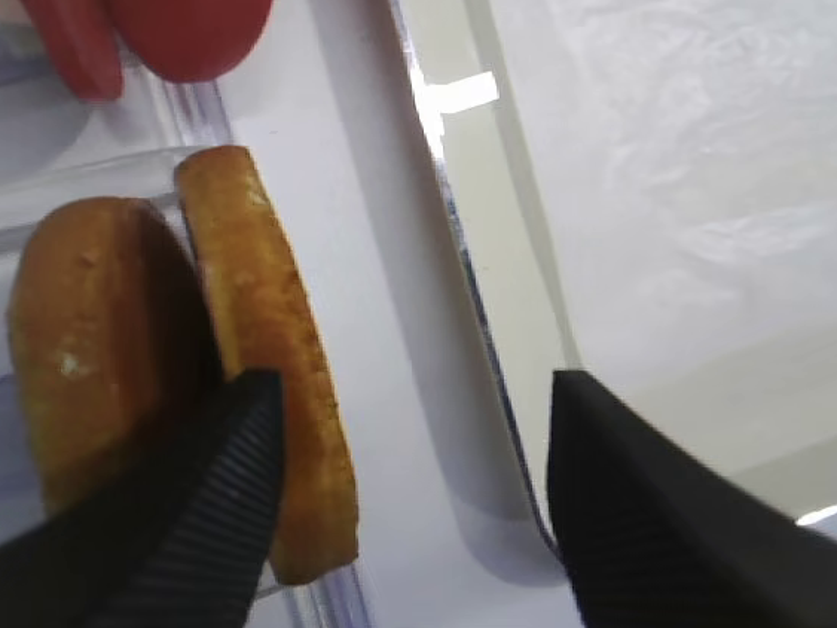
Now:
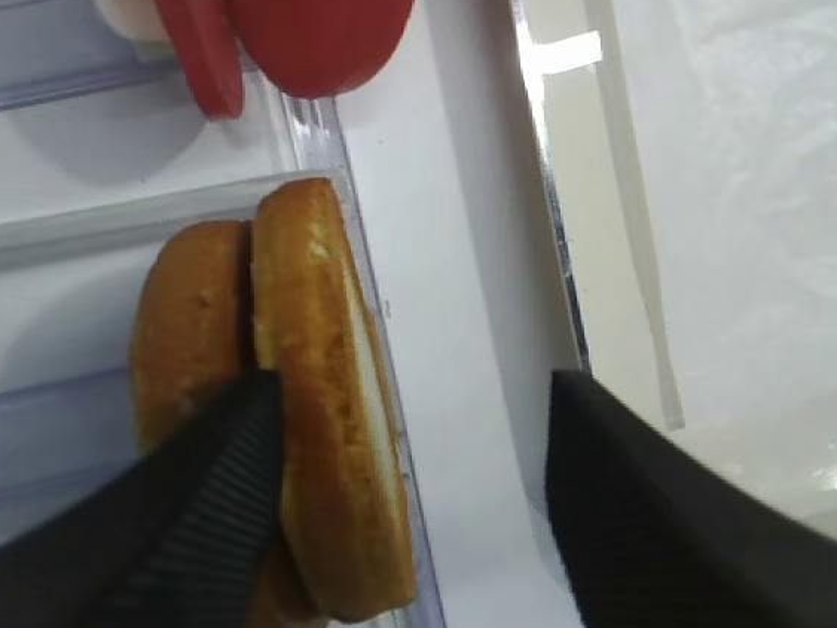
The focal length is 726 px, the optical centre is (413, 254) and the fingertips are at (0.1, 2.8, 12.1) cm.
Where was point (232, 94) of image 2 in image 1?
[106, 77]
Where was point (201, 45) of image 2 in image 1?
[61, 20]
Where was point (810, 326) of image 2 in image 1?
[701, 292]
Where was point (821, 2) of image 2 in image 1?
out of view
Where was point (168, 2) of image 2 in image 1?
out of view
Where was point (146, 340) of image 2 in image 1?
[25, 301]
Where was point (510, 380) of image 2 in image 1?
[419, 357]
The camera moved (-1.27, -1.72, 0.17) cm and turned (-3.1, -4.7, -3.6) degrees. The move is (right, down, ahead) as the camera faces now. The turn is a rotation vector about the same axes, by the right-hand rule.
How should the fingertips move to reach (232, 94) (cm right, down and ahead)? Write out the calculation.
Same point in image 1: (106, 77)
Lens distortion: small
With the camera's turn undone = (106, 77) rotated by (3.1, 4.7, 3.6) degrees = (183, 24)
Disparity in y = 24 − 94 = -70 px
Pixels from centre = 24 − 254 = -230 px
Depth = (focal length × move down − pixels from centre × move ahead) / disparity = (726 × (-1.72) − (-230) × 0.17) / (-70) = (-1248.72 − (-39.1)) / (-70) = -1209.62 / (-70) = 17.3 cm
Right of the camera = (x − centre x) × depth / focal length = (232 − 413) × 17.3 / 726 = -4.3 cm
Down from the camera = (y − centre y) × depth / focal length = (94 − 254) × 17.3 / 726 = -3.8 cm
From the fingertips = (right, down, depth) − fingertips = (-4.3, -3.8, 17.3) − (0.1, 2.8, 12.1) = (-4.4, -6.6, 5.2) cm
Between the fingers? no
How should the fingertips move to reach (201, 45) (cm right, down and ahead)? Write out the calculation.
Same point in image 1: (61, 20)
Lens distortion: small
With the camera's turn undone = (61, 20) rotated by (3.1, 4.7, 3.6) degrees = (142, -35)
Disparity in y = -35 − 45 = -80 px
Pixels from centre = -35 − 254 = -289 px
Depth = (focal length × move down − pixels from centre × move ahead) / disparity = (726 × (-1.72) − (-289) × 0.17) / (-80) = (-1248.72 − (-49.13)) / (-80) = -1199.59 / (-80) = 15.0 cm
Right of the camera = (x − centre x) × depth / focal length = (201 − 413) × 15.0 / 726 = -4.4 cm
Down from the camera = (y − centre y) × depth / focal length = (45 − 254) × 15.0 / 726 = -4.3 cm
From the fingertips = (right, down, depth) − fingertips = (-4.4, -4.3, 15.0) − (0.1, 2.8, 12.1) = (-4.5, -7.1, 2.9) cm
Between the fingers? no
